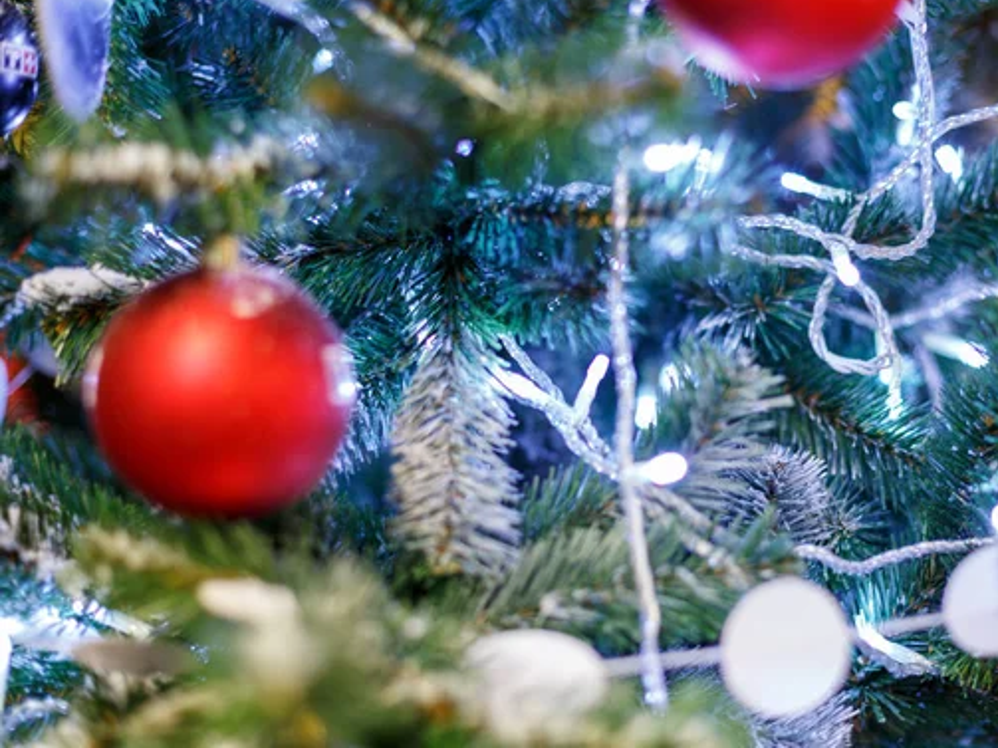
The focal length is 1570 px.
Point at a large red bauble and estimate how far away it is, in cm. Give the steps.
Pixel: (221, 393)
Opposite edges: (86, 405), (352, 379)
Span in pixels = √((352 - 86)² + (405 - 379)²) = 267 px
True span ≈ 5.9 cm
Depth = focal length × true span / span in pixels = 1570 × 5.9 / 267 = 34.7 cm
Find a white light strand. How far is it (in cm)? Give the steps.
Pixel: (627, 443)
Opposite edges: (620, 165), (651, 705)
Span in pixels = √((651 - 620)² + (705 - 165)²) = 541 px
True span ≈ 13.3 cm
Depth = focal length × true span / span in pixels = 1570 × 13.3 / 541 = 38.6 cm
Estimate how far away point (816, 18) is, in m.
0.368
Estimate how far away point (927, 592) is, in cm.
50.6
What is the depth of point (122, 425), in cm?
35.1
